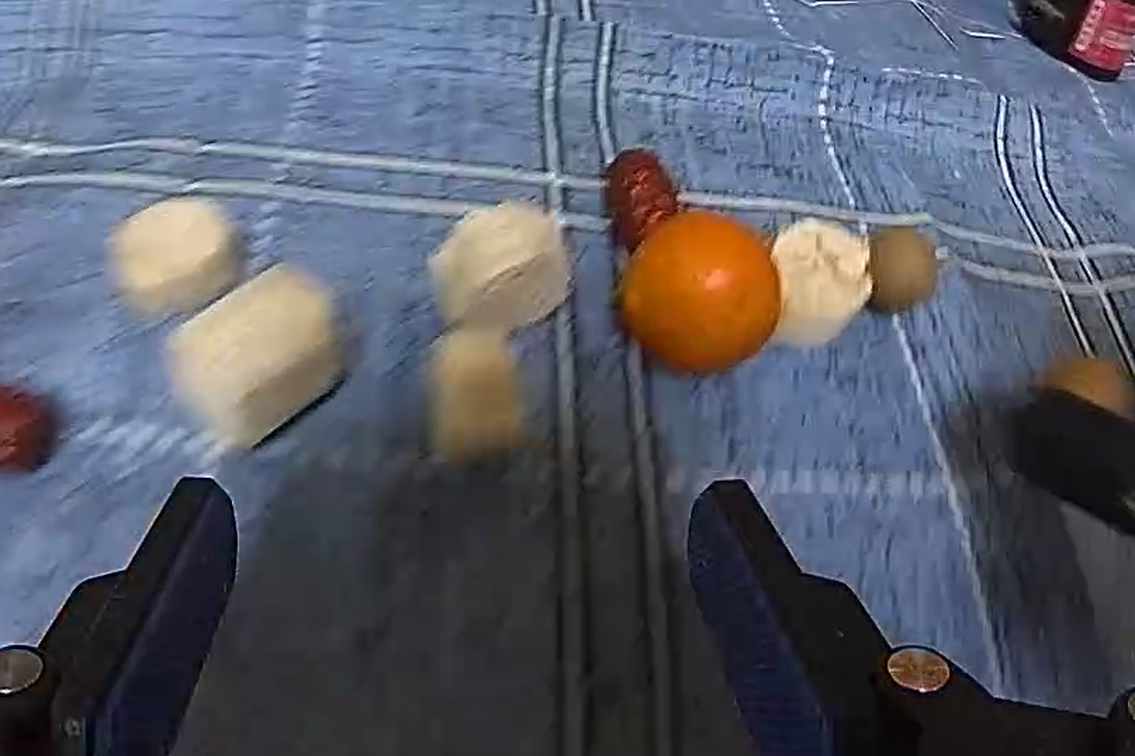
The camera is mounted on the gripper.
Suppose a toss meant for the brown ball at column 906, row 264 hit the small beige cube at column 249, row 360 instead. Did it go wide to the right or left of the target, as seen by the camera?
left
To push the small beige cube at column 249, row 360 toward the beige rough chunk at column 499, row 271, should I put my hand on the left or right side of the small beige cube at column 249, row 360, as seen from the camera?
left
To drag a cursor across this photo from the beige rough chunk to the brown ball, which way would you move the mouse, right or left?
right
